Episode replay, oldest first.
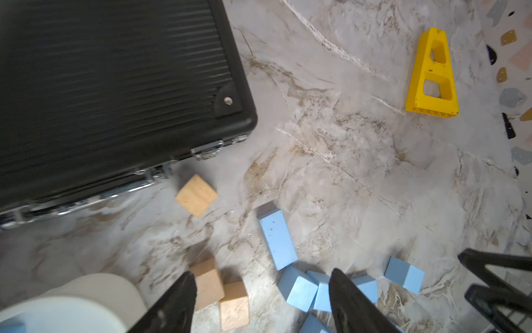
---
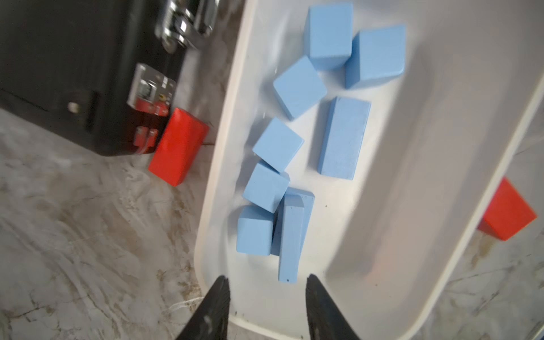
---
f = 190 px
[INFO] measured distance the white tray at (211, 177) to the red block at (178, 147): 0.071 meters
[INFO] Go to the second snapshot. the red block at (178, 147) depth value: 0.168 meters
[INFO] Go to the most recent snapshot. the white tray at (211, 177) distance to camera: 0.119 meters
